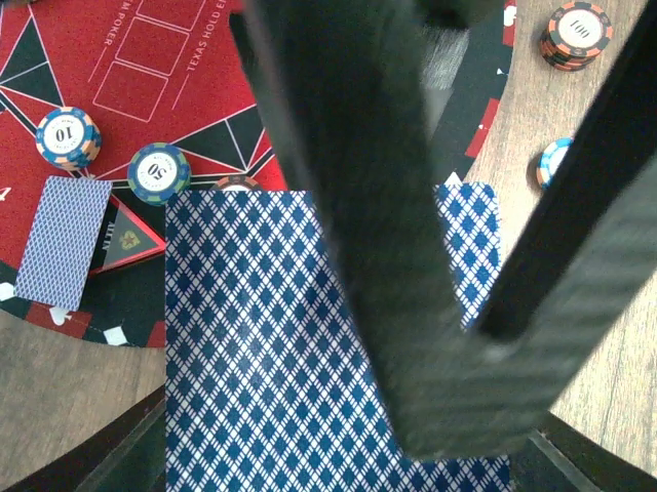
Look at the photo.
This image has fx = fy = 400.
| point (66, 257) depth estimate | 258 mm. |
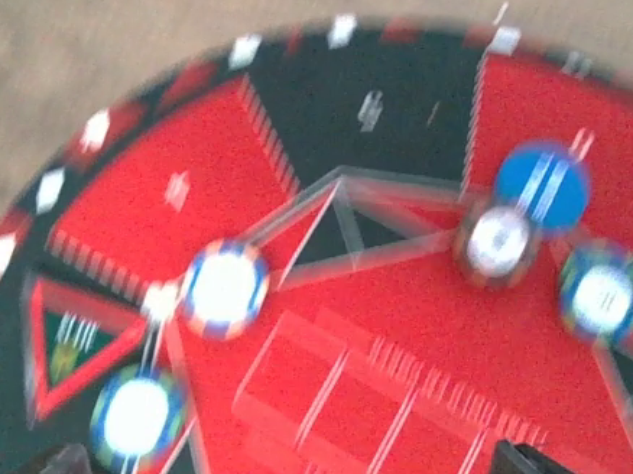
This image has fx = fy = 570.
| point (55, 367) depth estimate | 264 mm. |
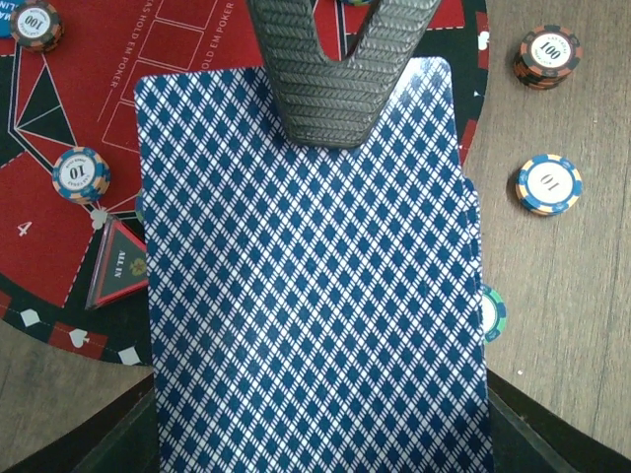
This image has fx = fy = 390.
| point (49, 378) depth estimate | 275 mm. |
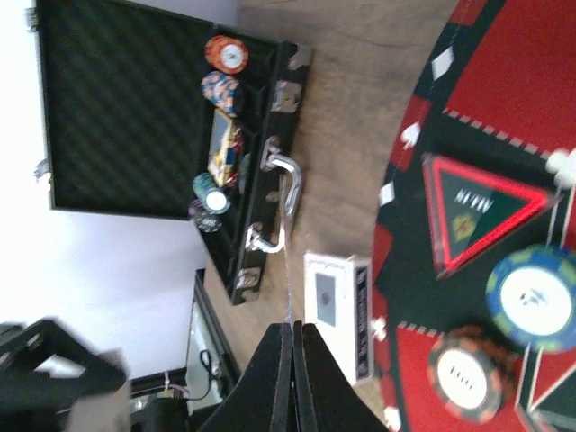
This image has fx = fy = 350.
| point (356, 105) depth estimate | 265 mm. |
